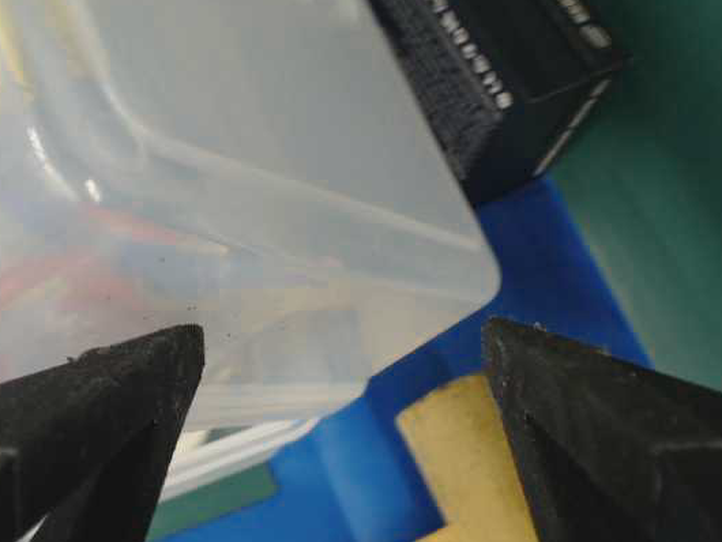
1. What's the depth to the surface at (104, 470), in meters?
About 0.126 m
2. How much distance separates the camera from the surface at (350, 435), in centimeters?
About 36.8 cm
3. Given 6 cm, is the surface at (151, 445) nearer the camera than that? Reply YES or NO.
NO
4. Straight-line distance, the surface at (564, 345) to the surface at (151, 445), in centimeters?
About 6.3 cm
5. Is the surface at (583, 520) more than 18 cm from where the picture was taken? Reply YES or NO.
NO
